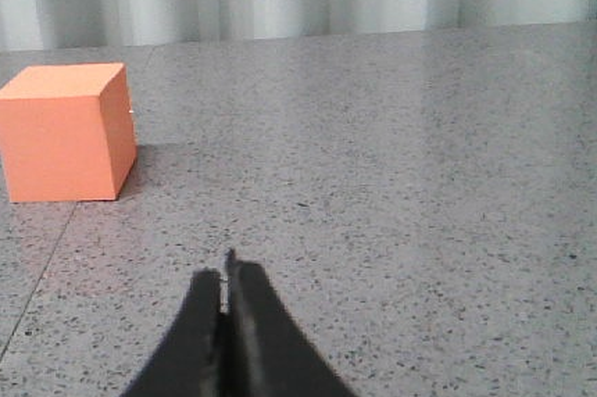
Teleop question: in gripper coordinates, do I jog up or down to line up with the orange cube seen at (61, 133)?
down
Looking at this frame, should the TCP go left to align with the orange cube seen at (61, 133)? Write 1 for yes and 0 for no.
1
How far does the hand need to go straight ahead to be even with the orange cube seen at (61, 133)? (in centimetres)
24.6 centimetres
